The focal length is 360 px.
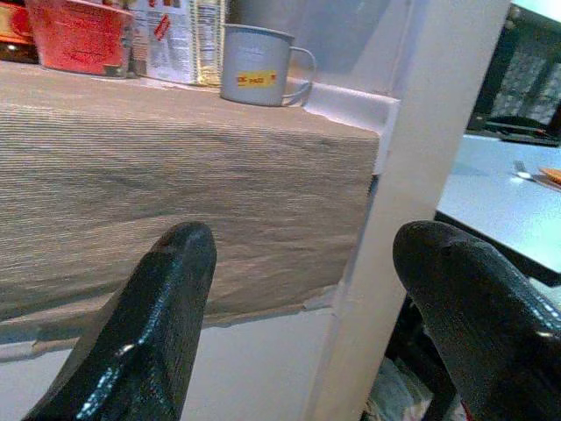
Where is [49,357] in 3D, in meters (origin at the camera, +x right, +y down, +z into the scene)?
(-0.191, 0.126, 0.290)

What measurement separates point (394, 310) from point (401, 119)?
0.831ft

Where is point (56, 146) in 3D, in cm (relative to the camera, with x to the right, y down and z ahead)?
(-13.7, -3.6, 21.5)

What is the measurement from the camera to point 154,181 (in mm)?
250

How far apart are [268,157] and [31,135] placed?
156 mm

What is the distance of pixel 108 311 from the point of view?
0.063 metres

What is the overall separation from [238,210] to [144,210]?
0.074 m

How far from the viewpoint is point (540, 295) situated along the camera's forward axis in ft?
0.209

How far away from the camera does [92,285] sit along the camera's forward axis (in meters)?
0.262

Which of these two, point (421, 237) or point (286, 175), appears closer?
point (421, 237)

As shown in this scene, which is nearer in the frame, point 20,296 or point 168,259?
point 168,259

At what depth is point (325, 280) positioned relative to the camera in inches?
14.99

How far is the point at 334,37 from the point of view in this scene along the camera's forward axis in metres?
0.410

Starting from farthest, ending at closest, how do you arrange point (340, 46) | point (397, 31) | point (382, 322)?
1. point (382, 322)
2. point (340, 46)
3. point (397, 31)

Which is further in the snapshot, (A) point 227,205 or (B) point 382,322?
(B) point 382,322

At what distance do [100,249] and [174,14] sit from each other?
1.347ft

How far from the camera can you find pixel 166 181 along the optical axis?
0.254 metres

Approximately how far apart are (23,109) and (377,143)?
0.269 meters

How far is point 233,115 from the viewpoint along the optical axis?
0.303 m

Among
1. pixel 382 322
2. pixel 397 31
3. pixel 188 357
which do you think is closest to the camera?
pixel 188 357

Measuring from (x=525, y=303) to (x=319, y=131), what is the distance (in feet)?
0.836

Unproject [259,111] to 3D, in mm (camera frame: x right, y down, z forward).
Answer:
(-21, -91, 344)

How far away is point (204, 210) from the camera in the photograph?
278 millimetres
